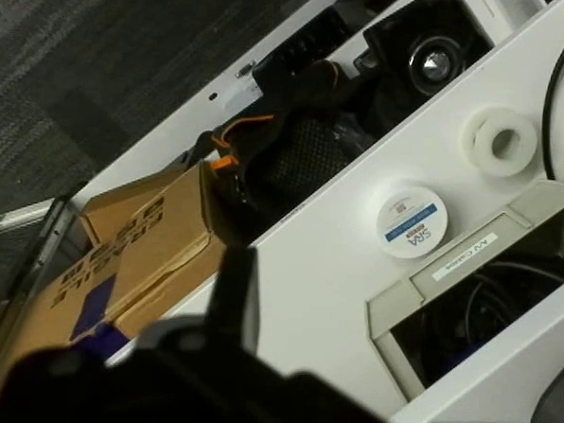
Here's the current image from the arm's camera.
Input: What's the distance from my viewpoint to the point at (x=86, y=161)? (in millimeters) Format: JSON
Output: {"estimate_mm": 1589}
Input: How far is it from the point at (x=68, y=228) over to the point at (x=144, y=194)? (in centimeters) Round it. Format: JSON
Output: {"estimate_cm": 30}
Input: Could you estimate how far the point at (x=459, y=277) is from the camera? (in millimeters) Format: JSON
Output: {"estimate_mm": 537}
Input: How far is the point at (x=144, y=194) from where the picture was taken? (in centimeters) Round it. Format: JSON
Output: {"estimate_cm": 108}
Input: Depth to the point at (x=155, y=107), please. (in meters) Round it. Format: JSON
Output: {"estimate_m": 1.57}
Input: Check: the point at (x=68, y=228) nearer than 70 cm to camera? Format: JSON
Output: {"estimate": false}
